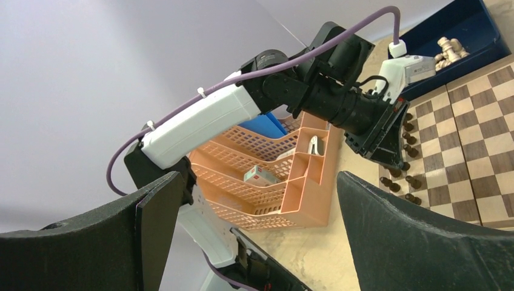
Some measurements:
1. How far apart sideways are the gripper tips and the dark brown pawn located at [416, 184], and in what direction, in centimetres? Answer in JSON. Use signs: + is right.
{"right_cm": 25.5}
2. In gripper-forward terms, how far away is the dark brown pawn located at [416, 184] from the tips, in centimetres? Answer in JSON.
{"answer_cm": 14.1}
